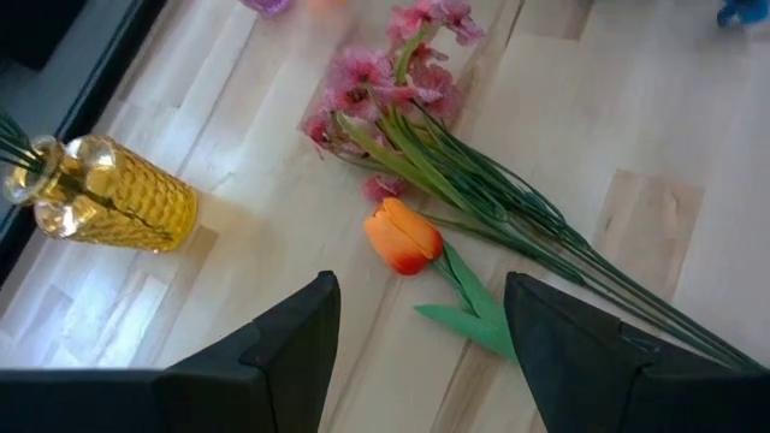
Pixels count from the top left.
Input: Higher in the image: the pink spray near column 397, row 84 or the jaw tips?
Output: the pink spray near column 397, row 84
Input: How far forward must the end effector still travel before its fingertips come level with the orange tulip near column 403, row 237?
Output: 10.5 cm
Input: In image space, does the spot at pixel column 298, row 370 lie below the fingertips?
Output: yes
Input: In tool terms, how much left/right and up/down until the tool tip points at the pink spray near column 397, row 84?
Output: 0.6 cm to the left and 5.2 cm up
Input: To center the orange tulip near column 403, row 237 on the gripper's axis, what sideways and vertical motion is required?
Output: 0.2 cm to the left and 2.8 cm down
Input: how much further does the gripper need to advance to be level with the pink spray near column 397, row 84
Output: 12.2 cm
